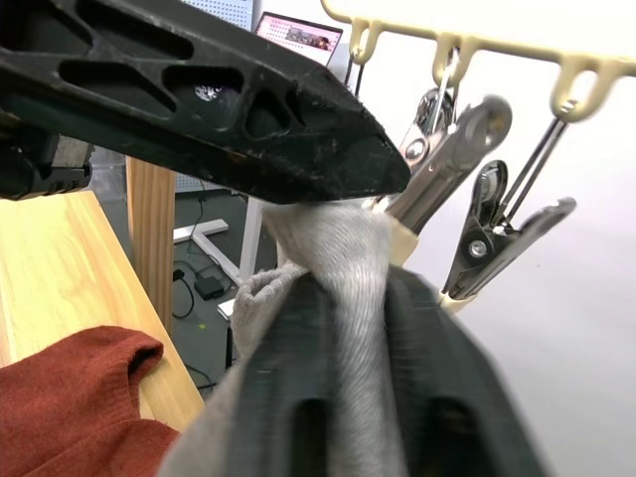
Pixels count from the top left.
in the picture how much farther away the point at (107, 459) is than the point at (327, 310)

~14.8cm

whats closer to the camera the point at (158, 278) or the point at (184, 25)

The point at (184, 25)

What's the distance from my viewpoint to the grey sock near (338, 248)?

~7.9cm

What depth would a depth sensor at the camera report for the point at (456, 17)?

~10.8cm

